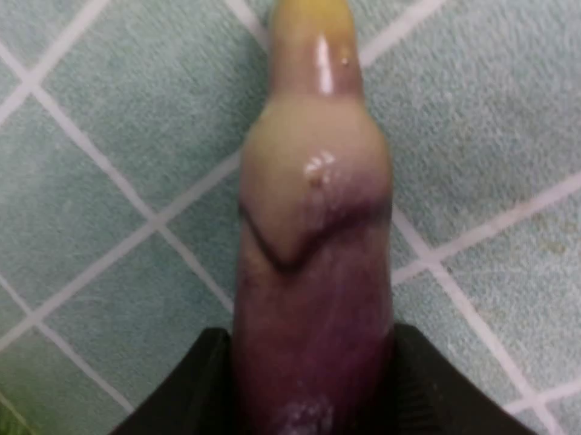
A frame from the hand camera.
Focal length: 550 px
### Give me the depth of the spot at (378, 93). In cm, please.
9.7 cm.

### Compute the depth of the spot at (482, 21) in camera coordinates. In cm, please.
8.7 cm.

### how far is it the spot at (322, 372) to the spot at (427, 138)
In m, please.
0.045 m.

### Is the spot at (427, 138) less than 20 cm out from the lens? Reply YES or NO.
YES.

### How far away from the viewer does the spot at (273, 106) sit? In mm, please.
87 mm.

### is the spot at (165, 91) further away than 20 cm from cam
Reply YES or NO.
NO.

